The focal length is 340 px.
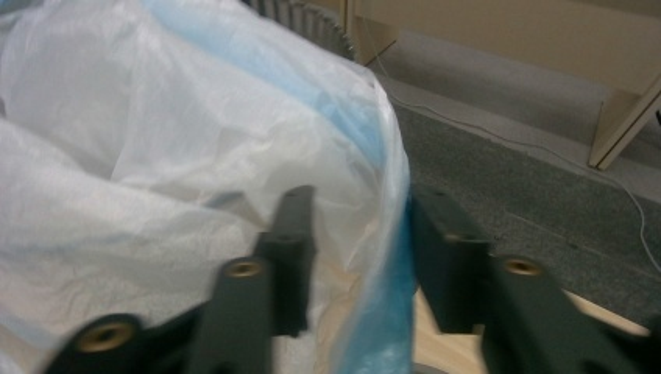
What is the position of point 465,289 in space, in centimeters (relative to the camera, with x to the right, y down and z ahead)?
(2.9, 2.1, 7.2)

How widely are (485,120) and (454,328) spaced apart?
1661mm

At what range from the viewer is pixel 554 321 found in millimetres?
50

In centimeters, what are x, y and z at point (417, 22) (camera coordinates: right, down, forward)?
(36.3, -68.9, 139.5)

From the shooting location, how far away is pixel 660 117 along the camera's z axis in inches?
58.73

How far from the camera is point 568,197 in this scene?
1.25 m

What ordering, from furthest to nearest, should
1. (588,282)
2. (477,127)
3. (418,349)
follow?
(477,127)
(588,282)
(418,349)

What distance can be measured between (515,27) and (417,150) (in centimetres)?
55.7

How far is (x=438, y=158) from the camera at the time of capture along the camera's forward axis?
54.26 inches

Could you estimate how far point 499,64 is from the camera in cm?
188.2

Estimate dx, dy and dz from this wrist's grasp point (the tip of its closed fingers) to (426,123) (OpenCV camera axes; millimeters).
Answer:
(428, -301, 1412)

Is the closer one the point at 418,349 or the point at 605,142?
the point at 418,349

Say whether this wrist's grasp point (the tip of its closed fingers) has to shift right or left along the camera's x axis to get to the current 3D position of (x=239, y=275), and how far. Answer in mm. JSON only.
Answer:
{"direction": "left", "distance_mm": 26}

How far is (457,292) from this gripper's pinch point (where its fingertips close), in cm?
4.6

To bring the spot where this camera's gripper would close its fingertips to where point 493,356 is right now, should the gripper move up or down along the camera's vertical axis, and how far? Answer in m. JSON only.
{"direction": "down", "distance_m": 0.023}

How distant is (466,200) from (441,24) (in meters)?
0.71

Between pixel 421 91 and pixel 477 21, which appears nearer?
pixel 477 21

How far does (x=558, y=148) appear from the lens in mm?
1422

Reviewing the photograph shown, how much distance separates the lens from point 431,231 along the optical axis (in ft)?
0.27

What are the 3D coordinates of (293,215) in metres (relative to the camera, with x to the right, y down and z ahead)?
(-0.009, 0.007, 0.085)

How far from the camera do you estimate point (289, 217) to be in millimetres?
83

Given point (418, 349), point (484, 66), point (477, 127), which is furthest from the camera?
point (484, 66)

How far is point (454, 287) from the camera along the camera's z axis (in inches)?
2.84

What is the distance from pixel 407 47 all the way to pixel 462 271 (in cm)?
214.7

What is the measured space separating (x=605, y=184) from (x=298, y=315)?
161.9 centimetres

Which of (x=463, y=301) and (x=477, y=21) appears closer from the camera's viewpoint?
(x=463, y=301)

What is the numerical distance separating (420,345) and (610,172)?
57.71 inches
